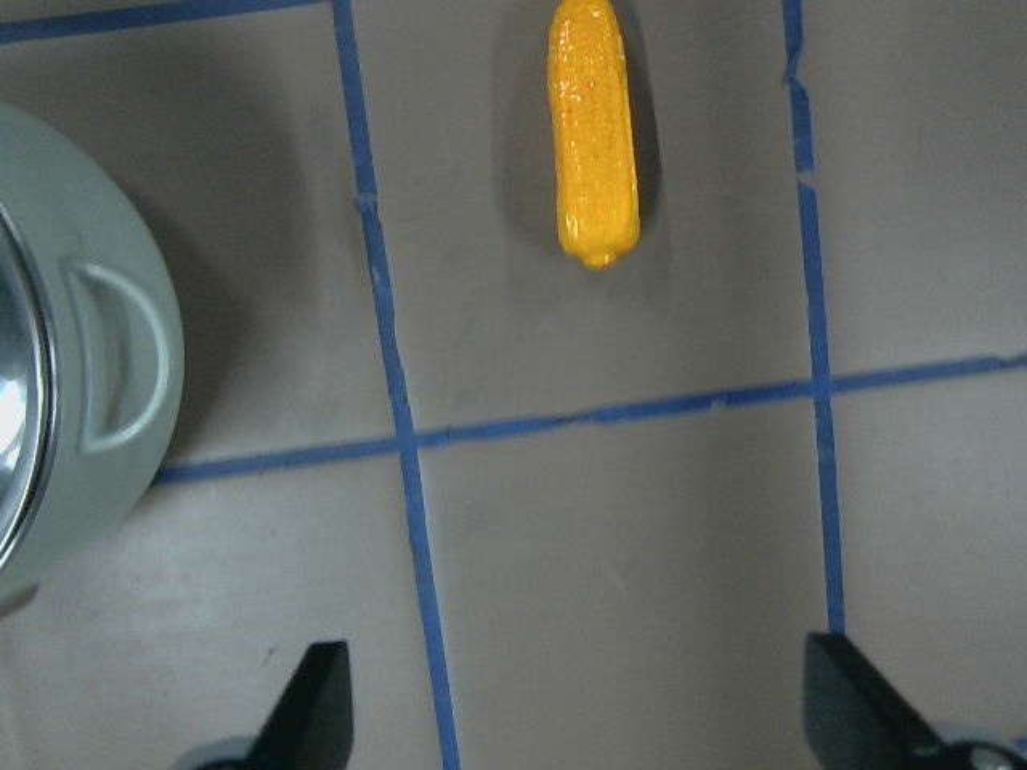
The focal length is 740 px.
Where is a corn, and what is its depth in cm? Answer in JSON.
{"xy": [597, 185], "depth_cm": 36.2}
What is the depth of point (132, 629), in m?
0.42
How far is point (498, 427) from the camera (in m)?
0.41
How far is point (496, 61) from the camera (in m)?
0.39
